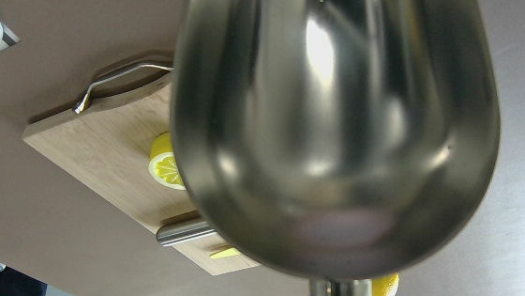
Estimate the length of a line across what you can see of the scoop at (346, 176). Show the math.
Actual size ≈ 7.8 cm
Endpoints: (183, 176), (490, 176)
Size in the image = 490 − 183 = 307 px
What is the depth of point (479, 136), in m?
0.11
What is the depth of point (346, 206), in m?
0.10
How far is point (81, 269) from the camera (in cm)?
61.7
